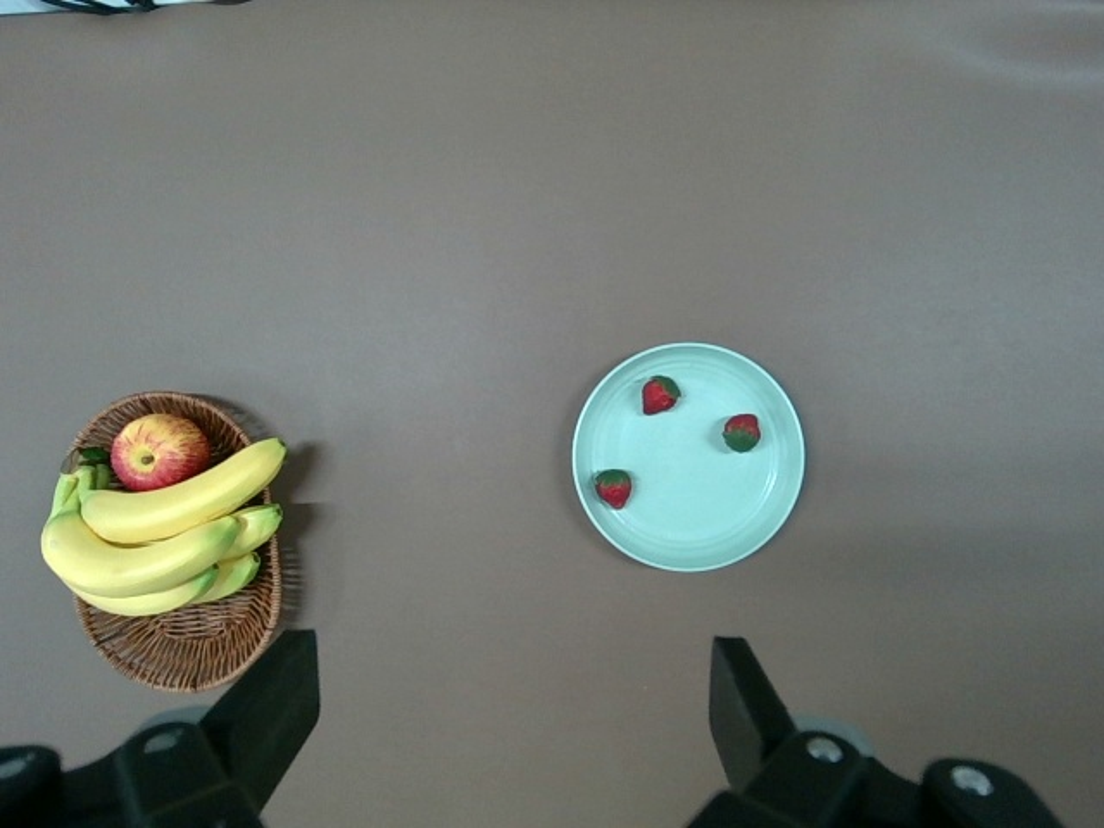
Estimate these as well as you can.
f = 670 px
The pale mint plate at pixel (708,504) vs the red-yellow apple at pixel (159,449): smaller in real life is the red-yellow apple.
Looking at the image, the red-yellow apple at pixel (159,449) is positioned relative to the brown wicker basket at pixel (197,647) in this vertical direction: up.
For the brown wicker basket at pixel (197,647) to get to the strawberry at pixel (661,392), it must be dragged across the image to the right.
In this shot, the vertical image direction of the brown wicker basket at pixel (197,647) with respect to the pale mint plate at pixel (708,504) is down.
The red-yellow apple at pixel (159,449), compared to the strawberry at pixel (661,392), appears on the left side in the image.
